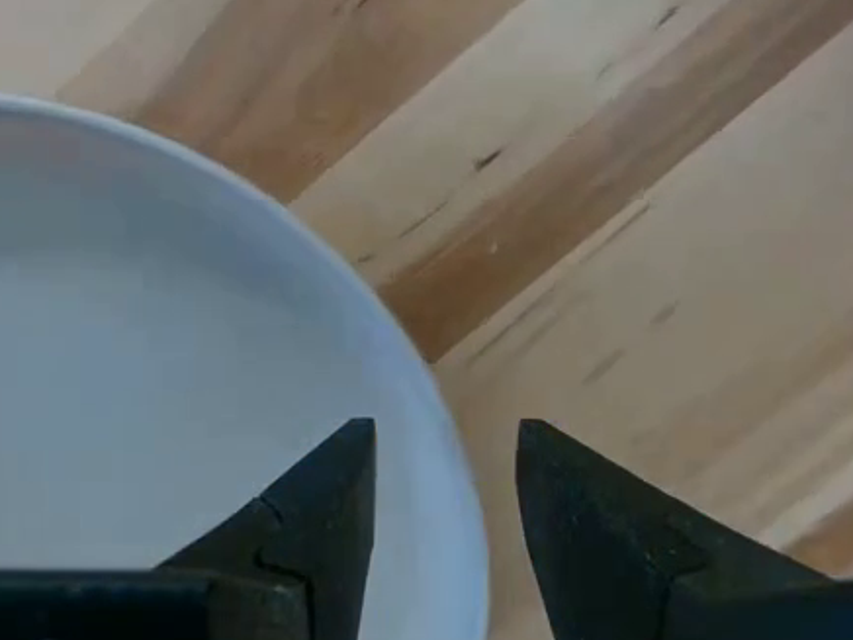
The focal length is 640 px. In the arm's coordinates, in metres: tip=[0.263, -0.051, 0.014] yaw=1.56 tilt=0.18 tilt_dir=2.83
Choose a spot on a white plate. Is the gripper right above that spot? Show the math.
White plate: at (77, 341)
Going straight down, the gripper lands at: (444, 420)
Offset right in the image ≈ -0.074 m
Offset up in the image ≈ 0.015 m
Image right, in the arm's axes = (cos(yaw), sin(yaw)) = (cos(1.56), sin(1.56)) = (0.011, 1.000)
Image up, in the arm's axes = (-sin(yaw), cos(yaw)) = (-1.000, 0.011)
Move = offset right · image right + offset up · image up = -0.074 · (0.011, 1.000) + 0.015 · (-1.000, 0.011) = (-0.016, -0.074) m
New position = tip + move = (0.263, -0.051) + (-0.016, -0.074) = (0.247, -0.125) m
Length of the move = √((-0.016)² + (-0.074)²) = 0.076 m
Lined up (within 0.02 m)? 0.076 ≥ 0.02, so no
